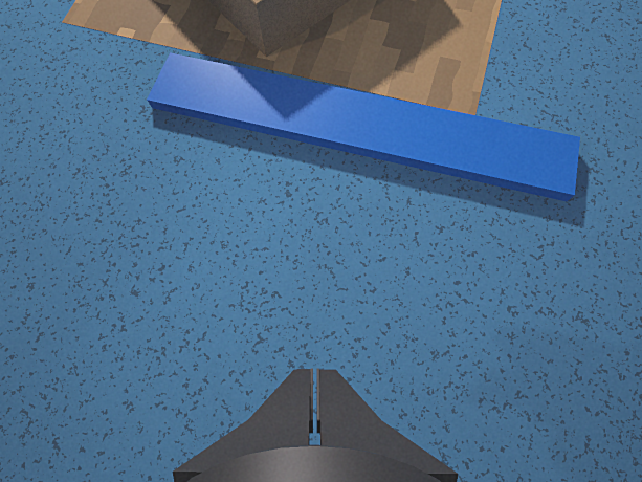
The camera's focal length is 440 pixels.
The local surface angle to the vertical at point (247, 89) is 90 deg.
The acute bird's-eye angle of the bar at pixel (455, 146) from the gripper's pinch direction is 16 deg.
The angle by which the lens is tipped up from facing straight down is 20 deg.
